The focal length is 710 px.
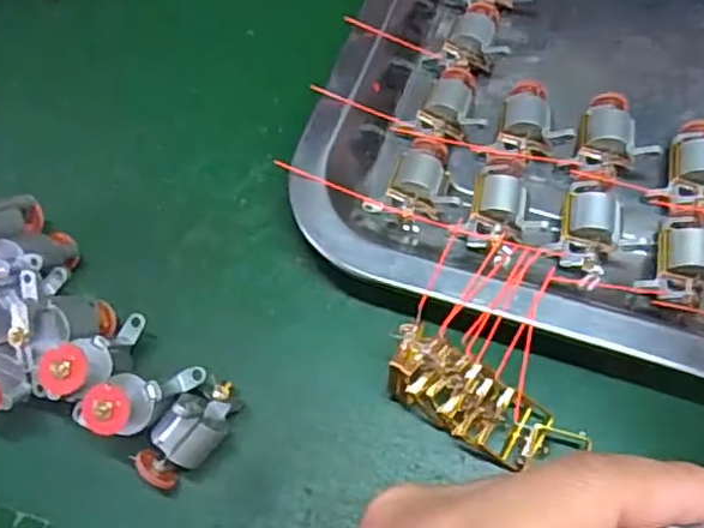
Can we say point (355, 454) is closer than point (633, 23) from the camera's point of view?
Yes

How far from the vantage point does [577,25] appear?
10.84 inches

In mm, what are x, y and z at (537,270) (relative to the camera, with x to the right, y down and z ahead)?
(63, 2, 237)

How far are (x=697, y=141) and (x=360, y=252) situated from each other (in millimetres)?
120

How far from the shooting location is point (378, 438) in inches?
8.31

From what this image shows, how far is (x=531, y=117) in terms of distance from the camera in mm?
239

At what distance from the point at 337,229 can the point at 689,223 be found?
4.43 inches

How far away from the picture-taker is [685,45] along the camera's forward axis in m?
0.267

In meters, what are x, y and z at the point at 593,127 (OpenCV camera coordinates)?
(0.083, -0.047, 0.238)

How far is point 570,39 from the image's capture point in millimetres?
274

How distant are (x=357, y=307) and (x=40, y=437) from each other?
10.2 centimetres

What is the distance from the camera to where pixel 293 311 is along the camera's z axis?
0.232m

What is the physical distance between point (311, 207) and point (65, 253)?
7.8cm

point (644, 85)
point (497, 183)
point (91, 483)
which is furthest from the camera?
point (644, 85)

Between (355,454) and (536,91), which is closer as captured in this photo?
(355,454)

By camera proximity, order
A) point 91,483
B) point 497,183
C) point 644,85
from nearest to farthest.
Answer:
point 91,483 < point 497,183 < point 644,85

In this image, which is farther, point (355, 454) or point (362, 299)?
point (362, 299)

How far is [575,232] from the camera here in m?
0.225

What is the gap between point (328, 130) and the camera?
0.239 m

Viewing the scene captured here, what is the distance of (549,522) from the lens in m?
0.139

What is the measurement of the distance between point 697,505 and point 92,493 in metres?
0.161

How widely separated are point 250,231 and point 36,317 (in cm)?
7.3

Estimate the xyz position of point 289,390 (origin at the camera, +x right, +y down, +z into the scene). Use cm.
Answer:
(-1.9, 3.9, 22.0)
